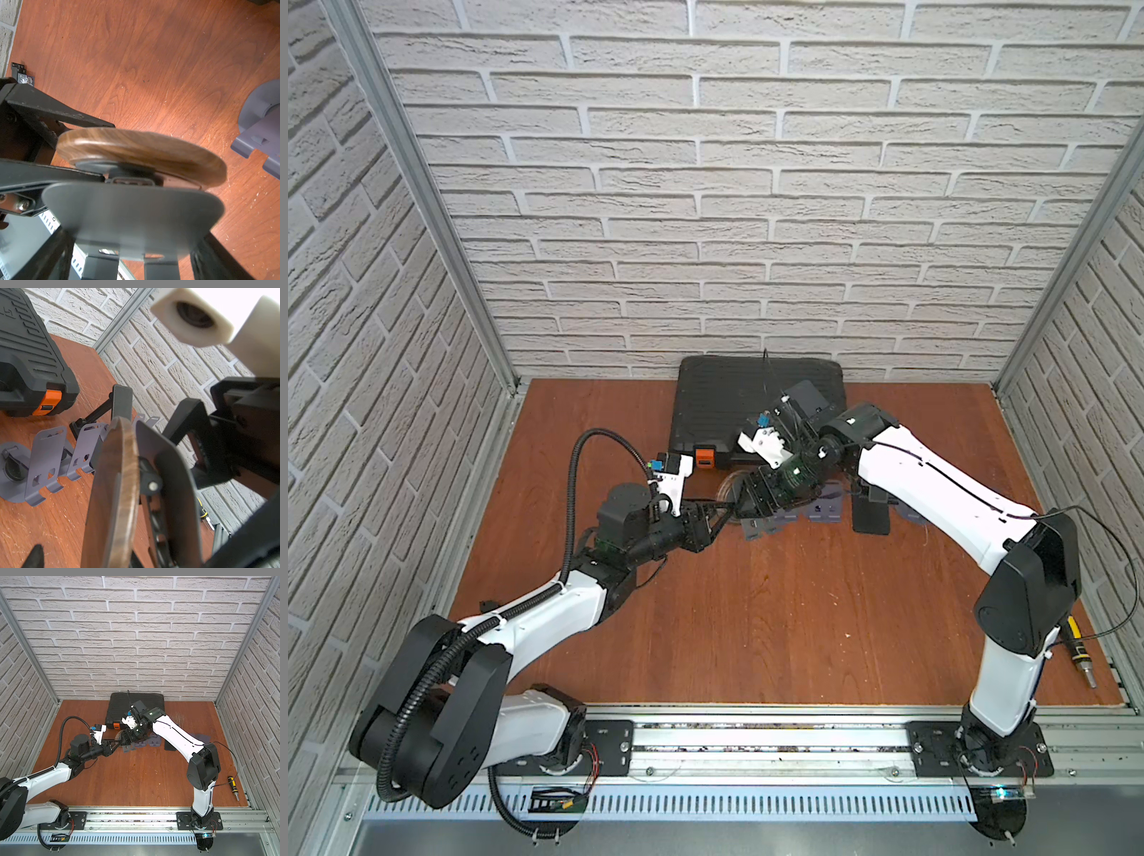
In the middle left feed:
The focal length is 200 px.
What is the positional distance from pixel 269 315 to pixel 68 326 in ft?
2.11

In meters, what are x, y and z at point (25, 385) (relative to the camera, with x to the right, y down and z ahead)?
(-0.160, -0.057, 0.258)

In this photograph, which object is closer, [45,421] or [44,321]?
[45,421]

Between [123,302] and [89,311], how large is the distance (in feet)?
0.46

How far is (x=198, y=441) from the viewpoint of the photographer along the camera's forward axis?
0.18 meters

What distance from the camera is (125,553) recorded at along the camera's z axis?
0.225ft

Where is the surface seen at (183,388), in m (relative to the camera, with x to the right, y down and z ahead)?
(0.129, -0.120, 0.739)

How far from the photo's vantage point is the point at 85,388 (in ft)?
1.74

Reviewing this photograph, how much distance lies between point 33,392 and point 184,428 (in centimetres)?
20.6

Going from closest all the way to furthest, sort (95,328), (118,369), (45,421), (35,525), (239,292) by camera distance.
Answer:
(239,292), (35,525), (45,421), (95,328), (118,369)

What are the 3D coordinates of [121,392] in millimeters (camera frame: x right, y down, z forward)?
(-36, -59, 364)

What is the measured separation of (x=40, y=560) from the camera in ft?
0.23

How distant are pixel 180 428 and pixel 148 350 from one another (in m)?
0.64

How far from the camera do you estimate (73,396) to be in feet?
1.13

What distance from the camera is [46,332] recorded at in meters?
0.36

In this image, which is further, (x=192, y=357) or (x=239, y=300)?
(x=192, y=357)

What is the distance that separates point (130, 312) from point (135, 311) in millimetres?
20

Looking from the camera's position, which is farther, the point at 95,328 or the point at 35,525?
the point at 95,328

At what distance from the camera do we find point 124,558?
0.07 metres

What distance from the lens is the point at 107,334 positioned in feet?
2.53

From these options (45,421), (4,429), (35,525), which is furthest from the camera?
(45,421)

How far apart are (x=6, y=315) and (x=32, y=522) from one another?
0.997 ft

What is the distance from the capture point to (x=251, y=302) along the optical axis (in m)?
0.09
